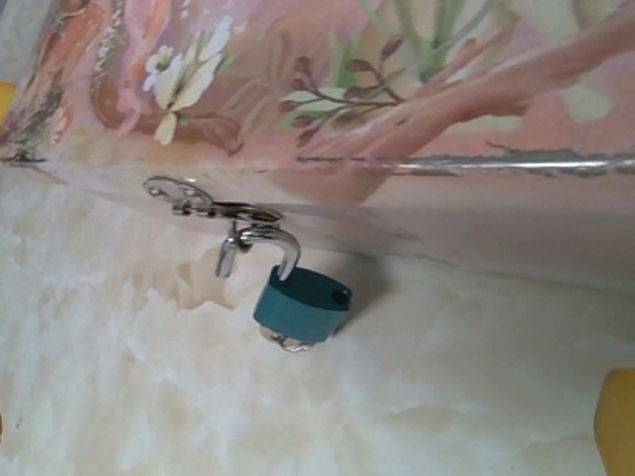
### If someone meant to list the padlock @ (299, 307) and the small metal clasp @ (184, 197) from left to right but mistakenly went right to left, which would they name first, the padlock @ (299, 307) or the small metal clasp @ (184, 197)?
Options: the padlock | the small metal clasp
the padlock

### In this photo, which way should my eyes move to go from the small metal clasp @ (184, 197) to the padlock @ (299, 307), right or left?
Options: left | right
right

